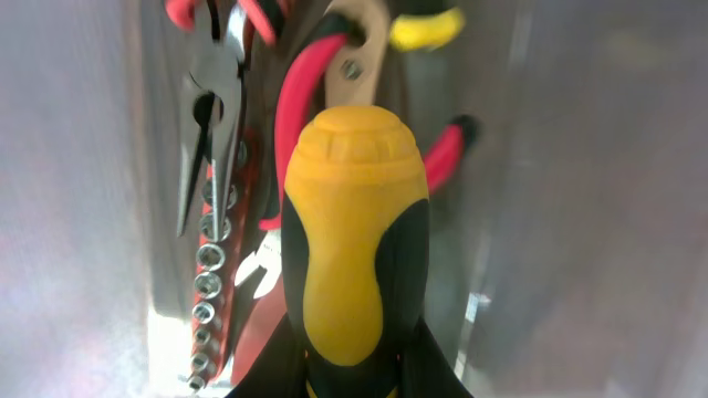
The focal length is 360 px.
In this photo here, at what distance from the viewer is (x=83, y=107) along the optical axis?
156 mm

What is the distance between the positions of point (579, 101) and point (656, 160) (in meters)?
0.05

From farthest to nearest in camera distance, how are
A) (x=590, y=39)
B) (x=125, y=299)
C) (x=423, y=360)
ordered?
(x=125, y=299) → (x=590, y=39) → (x=423, y=360)

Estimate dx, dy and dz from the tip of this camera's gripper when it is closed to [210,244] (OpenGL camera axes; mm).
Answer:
(-56, 16, -49)

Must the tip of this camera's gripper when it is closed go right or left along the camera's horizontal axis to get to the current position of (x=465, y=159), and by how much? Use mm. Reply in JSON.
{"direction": "right", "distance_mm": 53}

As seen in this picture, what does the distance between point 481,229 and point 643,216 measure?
0.08 meters

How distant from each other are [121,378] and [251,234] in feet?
0.39

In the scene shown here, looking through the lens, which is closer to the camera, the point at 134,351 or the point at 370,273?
the point at 370,273

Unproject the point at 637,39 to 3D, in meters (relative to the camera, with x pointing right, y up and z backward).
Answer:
(0.125, 0.069, -0.155)

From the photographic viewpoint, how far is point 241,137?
0.13m

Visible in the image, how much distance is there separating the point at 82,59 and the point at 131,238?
81 mm

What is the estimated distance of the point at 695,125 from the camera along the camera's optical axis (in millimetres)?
164

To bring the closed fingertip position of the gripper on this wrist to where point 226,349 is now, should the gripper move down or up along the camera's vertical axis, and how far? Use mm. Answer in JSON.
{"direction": "down", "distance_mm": 35}

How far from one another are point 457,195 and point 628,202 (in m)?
0.09

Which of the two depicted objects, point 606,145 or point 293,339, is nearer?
point 293,339

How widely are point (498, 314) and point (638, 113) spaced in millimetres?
115

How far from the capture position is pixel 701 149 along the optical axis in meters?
0.17

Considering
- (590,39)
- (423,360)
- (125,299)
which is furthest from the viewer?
(125,299)

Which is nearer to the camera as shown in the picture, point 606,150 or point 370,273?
point 370,273

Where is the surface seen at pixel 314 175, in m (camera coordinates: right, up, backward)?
(-0.007, 0.005, -0.073)

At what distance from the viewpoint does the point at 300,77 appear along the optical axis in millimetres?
123

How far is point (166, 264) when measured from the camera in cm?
17.3

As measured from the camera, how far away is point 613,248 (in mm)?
177

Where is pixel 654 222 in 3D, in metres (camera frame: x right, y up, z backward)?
(0.149, -0.012, -0.174)

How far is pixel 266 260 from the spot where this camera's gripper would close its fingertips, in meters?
0.06

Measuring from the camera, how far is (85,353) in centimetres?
18.3

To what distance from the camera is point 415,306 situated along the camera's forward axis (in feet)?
0.25
